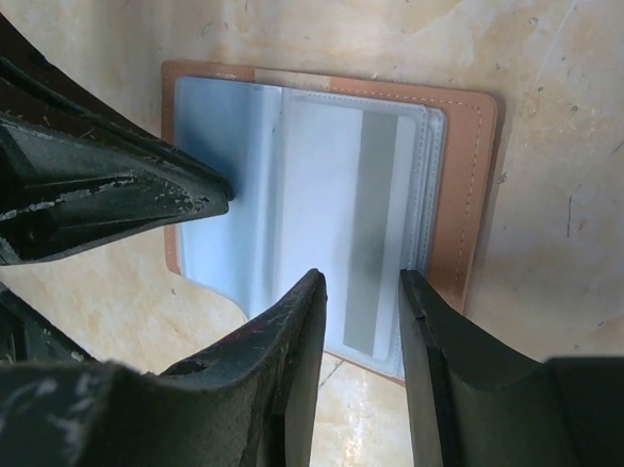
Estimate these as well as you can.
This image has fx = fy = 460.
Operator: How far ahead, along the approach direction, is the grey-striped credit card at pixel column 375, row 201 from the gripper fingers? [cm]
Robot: 2.7
